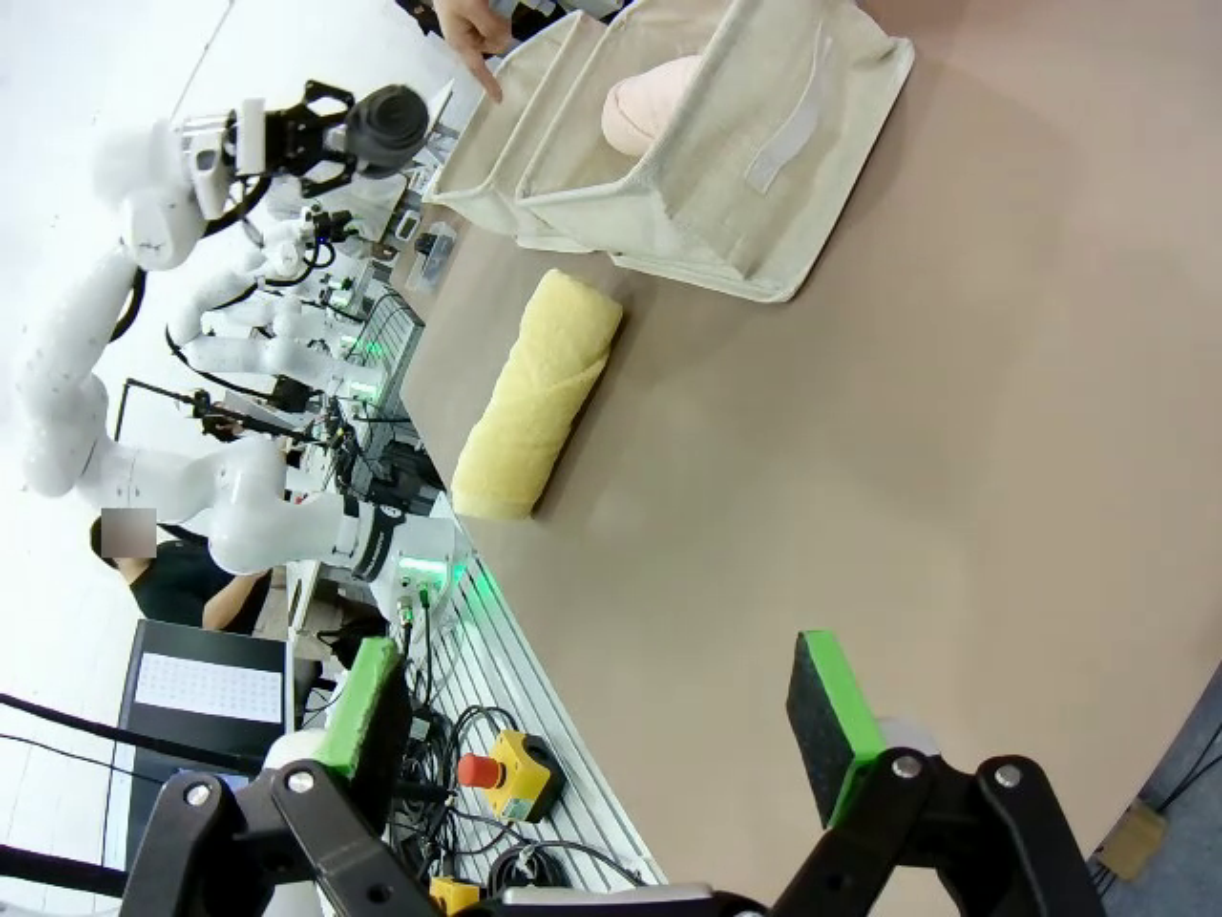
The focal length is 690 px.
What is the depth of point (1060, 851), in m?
0.071
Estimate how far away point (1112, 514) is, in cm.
22.2
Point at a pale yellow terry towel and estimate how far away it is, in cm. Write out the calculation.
Pixel: (558, 358)
Edges: (485, 516), (587, 287)
Apparent span = sqrt((587 - 485)^2 + (516 - 287)^2) = 251 px
Actual span: about 20.9 cm
Depth = focal length * actual span / apparent span = 690 * 20.9 / 251 = 57.5 cm
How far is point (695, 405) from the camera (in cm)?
46.6
